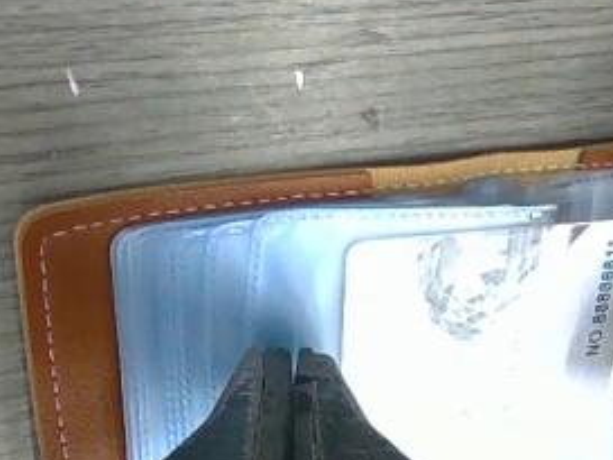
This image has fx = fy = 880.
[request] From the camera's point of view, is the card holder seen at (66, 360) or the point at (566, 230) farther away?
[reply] The point at (566, 230)
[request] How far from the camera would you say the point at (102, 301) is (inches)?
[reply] Approx. 5.4in
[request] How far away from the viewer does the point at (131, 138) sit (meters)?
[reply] Approx. 0.131m
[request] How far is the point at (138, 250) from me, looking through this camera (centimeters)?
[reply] Approx. 13.6cm
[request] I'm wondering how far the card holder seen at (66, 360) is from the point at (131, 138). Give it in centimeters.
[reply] Approx. 3.7cm
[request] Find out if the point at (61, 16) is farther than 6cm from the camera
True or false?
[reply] True
